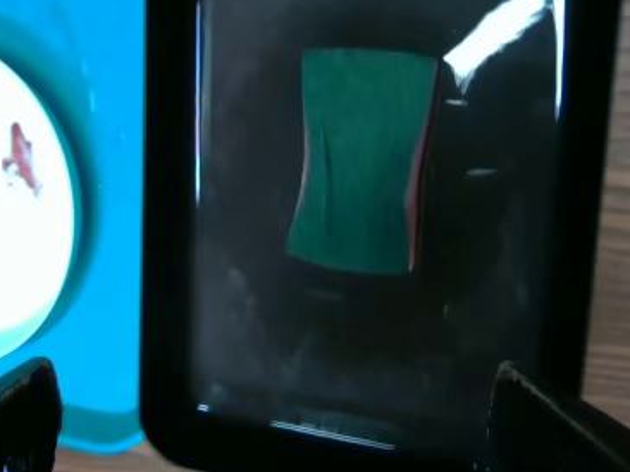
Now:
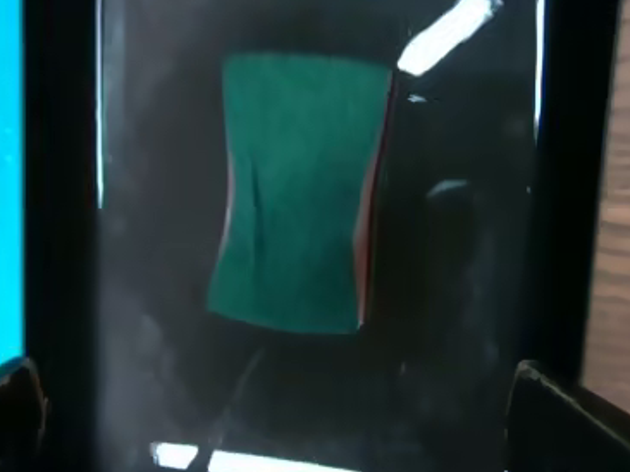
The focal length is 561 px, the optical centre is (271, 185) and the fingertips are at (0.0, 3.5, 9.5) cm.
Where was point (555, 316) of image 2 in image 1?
[571, 262]
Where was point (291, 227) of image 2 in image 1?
[356, 187]
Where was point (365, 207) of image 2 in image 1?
[415, 173]
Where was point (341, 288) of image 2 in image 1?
[396, 238]
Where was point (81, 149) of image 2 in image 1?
[185, 127]
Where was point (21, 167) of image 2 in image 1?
[143, 139]
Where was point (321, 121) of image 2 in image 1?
[380, 103]
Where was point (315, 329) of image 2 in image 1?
[375, 270]
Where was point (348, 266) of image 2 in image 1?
[401, 219]
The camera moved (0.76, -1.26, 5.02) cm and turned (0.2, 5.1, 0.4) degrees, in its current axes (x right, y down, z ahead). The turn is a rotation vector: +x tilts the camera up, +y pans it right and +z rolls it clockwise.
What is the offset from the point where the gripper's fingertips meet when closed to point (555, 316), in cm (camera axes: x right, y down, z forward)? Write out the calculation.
Same point in image 1: (571, 262)
Lens distortion: small
With the camera's turn undone = (571, 262) rotated by (-0.2, -5.1, -0.4) degrees = (510, 259)
Parallax in y = 259 − 316 = -57 px
Pixels from centre = 259 − 185 = 74 px
Depth = (focal length × move down − pixels from centre × move ahead) / parallax = (561 × (-1.26) − 74 × 5.02) / (-57) = (-706.86 − 371.48) / (-57) = -1078.34 / (-57) = 18.9 cm
Right of the camera = (x − centre x) × depth / focal length = (555 − 271) × 18.9 / 561 = 9.6 cm
Down from the camera = (y − centre y) × depth / focal length = (316 − 185) × 18.9 / 561 = 4.4 cm
From the fingertips = (right, down, depth) − fingertips = (9.6, 4.4, 18.9) − (0.0, 3.5, 9.5) = (9.6, 0.9, 9.4) cm
Between the fingers? no
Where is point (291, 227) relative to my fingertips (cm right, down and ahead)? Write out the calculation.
Same point in image 1: (356, 187)
Lens distortion: small
With the camera's turn undone = (356, 187) rotated by (-0.2, -5.1, -0.4) degrees = (305, 189)
Parallax in y = 189 − 227 = -38 px
Pixels from centre = 189 − 185 = 4 px
Depth = (focal length × move down − pixels from centre × move ahead) / parallax = (561 × (-1.26) − 4 × 5.02) / (-38) = (-706.86 − 20.08) / (-38) = -726.94 / (-38) = 19.1 cm
Right of the camera = (x − centre x) × depth / focal length = (291 − 271) × 19.1 / 561 = 0.7 cm
Down from the camera = (y − centre y) × depth / focal length = (227 − 185) × 19.1 / 561 = 1.4 cm
From the fingertips = (right, down, depth) − fingertips = (0.7, 1.4, 19.1) − (0.0, 3.5, 9.5) = (0.7, -2.1, 9.6) cm
Between the fingers? no
